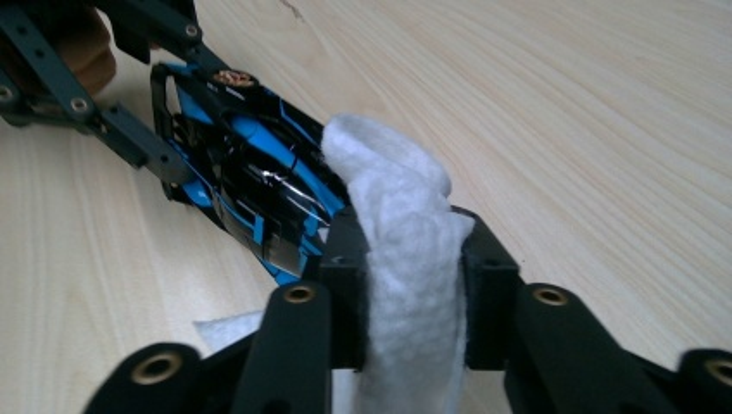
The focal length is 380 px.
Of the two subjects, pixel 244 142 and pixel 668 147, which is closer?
pixel 244 142

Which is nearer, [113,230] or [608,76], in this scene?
[113,230]

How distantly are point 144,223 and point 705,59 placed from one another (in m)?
0.35

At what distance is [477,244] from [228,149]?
102mm

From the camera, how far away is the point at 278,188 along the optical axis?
0.414 ft

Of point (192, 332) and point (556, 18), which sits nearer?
point (192, 332)

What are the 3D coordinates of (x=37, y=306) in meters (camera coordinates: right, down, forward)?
(-0.152, 0.046, 0.172)

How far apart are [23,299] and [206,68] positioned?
0.455 ft

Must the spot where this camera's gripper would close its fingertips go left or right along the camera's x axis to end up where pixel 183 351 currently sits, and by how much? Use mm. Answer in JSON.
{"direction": "left", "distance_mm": 37}

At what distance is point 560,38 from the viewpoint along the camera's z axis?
260 millimetres

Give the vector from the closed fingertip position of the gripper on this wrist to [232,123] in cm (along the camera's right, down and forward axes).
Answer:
(-5.9, -3.8, 2.9)

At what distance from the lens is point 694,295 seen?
152 millimetres

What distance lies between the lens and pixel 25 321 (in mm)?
168

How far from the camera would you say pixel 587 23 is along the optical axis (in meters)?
0.27

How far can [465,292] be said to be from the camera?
8.0 cm

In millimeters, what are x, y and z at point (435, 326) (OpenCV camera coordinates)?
(15, 25, 78)

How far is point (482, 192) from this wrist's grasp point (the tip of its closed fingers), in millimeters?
94

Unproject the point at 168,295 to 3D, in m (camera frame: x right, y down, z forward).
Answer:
(-0.090, 0.041, 0.170)

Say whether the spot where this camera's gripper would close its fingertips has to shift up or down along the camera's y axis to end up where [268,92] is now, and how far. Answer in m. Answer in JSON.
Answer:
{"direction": "up", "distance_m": 0.056}

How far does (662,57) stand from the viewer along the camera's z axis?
239 millimetres

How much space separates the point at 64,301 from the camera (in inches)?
6.81

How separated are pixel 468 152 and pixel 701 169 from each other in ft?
0.38

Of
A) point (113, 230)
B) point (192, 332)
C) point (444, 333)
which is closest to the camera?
point (444, 333)

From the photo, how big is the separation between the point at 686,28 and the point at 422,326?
0.31 metres

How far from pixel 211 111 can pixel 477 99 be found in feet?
0.52

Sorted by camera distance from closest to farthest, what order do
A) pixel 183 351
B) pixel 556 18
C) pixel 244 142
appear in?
1. pixel 183 351
2. pixel 244 142
3. pixel 556 18

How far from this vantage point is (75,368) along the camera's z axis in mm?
155
